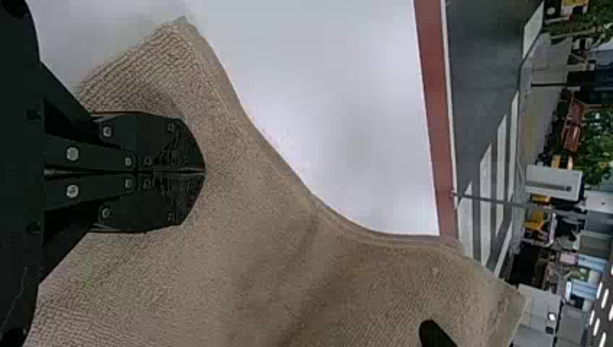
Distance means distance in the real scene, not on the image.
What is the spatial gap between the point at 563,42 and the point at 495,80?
5294 millimetres

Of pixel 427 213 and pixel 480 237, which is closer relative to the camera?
pixel 427 213

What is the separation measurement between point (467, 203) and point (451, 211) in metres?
0.54

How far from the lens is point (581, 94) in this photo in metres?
9.58

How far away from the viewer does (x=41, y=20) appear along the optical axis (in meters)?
0.14

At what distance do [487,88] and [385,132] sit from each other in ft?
14.07

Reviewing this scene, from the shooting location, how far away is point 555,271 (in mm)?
7944

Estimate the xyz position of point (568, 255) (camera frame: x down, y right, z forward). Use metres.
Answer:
(2.172, 6.859, 8.103)

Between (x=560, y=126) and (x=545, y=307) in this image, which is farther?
(x=560, y=126)

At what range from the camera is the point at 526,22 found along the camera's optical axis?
17.410 ft

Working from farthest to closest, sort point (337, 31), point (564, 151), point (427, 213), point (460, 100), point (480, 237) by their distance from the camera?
point (564, 151) → point (480, 237) → point (460, 100) → point (427, 213) → point (337, 31)

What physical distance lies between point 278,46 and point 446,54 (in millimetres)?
2993

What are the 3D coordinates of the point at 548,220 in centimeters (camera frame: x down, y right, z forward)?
(109.9, 550.6, 705.0)

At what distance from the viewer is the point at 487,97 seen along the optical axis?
398.4cm

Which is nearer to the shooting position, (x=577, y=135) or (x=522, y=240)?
(x=522, y=240)

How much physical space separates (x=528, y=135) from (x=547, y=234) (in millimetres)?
2413

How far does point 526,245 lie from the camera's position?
7671 millimetres

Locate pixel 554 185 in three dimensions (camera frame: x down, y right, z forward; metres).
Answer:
(0.273, 4.976, 6.222)

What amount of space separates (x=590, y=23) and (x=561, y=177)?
10.578 feet

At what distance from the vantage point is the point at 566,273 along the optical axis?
7906 mm

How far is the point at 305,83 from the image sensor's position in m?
0.27

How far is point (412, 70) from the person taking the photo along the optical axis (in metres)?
0.42

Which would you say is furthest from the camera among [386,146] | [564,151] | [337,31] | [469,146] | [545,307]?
[564,151]
